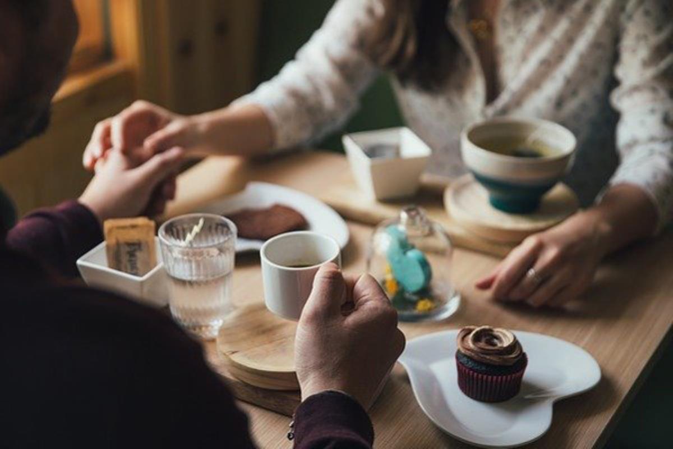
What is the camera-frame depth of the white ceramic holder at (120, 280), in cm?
117.7
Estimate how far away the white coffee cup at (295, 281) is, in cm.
110.0
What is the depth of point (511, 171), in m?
1.41
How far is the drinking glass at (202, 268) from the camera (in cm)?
116.7
